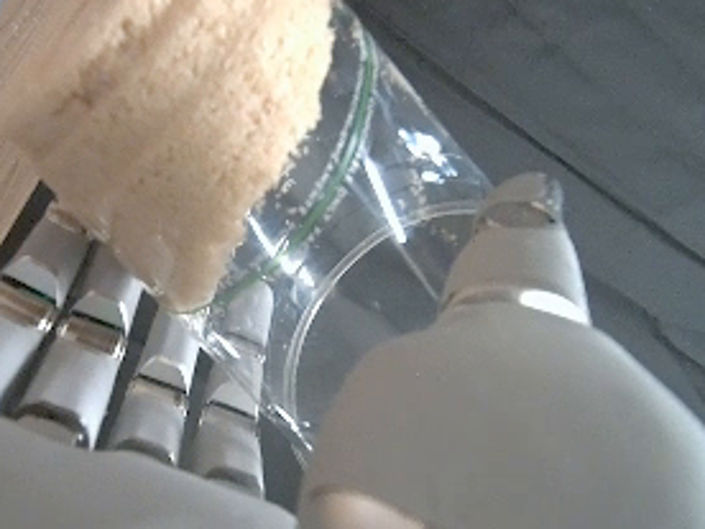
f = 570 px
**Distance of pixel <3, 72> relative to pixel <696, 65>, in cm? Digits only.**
75.1

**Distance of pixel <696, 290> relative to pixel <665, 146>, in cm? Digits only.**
15.6

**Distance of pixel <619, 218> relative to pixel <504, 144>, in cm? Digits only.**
15.8

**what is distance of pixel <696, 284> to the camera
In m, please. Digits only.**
0.774

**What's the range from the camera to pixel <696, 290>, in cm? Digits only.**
77.4

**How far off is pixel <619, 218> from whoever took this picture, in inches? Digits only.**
29.1

